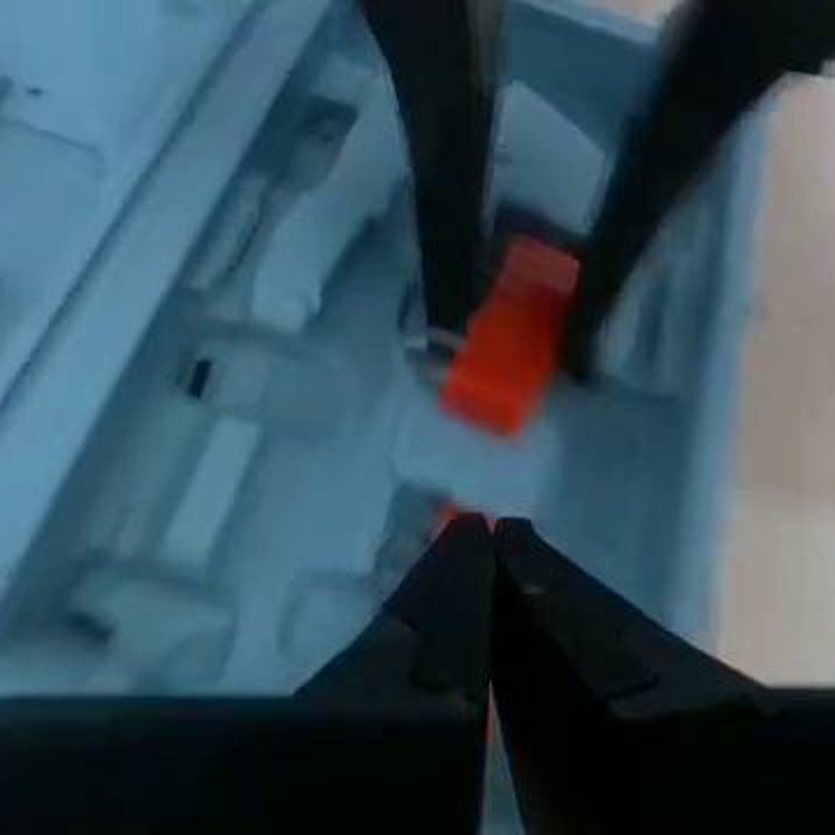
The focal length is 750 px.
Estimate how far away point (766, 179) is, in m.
0.224
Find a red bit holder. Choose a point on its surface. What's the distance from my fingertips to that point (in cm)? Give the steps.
Where the fingertips would meet: pixel (495, 556), depth ≈ 11.0 cm
Red bit holder: pixel (495, 386), depth ≈ 15.1 cm
Forward = object depth − fingertip depth = 15.1 − 11.0 = 4.1 cm
Right of the fingertips ≈ 0.4 cm
Down from the fingertips ≈ -2.7 cm
Distance = √(forward² + right² + down²) = √(4.1² + 0.4² + (-2.7)²) = 4.9 cm
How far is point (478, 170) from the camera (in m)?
0.144
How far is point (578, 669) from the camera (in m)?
0.063
